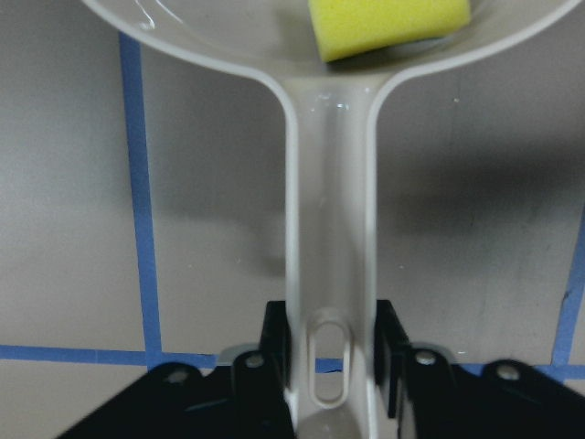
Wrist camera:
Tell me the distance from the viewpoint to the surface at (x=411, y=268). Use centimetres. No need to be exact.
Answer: 23
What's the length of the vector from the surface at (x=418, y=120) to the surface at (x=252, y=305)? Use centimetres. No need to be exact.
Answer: 13
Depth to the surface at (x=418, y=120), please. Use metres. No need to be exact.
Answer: 0.21
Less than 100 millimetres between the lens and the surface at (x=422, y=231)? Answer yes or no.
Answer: No
